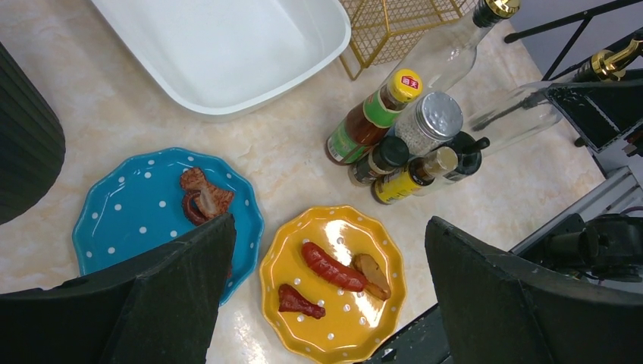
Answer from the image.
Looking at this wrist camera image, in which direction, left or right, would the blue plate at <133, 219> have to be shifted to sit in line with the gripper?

Right.

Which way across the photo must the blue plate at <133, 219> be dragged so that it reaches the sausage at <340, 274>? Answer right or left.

Right.

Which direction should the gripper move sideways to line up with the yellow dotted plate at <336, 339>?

Right.

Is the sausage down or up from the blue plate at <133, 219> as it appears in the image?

Down.

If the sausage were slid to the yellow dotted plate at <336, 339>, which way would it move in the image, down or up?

Down.

